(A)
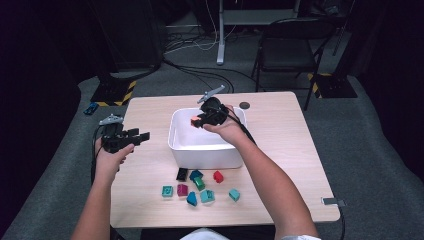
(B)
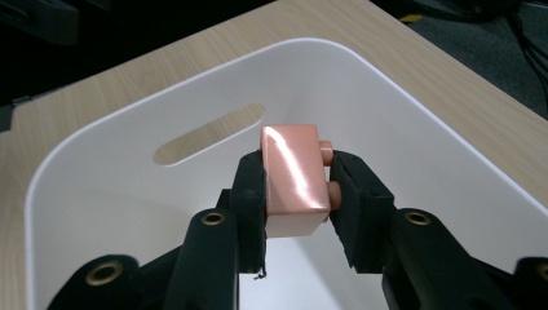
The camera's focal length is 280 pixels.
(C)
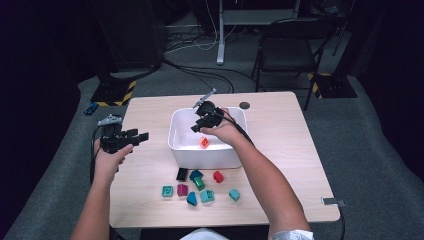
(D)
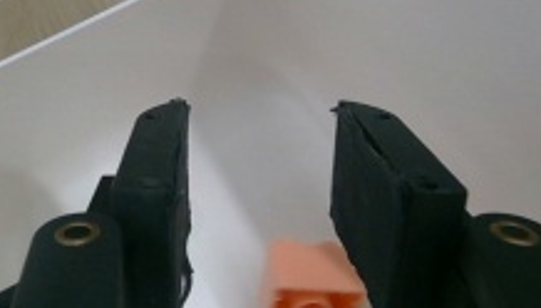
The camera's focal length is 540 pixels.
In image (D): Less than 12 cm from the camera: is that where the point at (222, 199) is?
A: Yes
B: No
B: No
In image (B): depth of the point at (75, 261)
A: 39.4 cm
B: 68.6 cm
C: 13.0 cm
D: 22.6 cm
C: 13.0 cm
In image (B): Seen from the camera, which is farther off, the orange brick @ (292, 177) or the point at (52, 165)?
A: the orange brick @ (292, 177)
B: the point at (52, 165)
B: the point at (52, 165)
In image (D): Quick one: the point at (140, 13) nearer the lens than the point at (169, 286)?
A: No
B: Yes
A: No
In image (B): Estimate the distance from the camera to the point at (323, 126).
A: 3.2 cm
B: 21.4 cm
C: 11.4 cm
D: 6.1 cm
B: 21.4 cm
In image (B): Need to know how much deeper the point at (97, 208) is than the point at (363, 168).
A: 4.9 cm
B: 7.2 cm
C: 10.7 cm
B: 7.2 cm
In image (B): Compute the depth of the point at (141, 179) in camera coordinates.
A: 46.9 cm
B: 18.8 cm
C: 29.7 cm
B: 18.8 cm
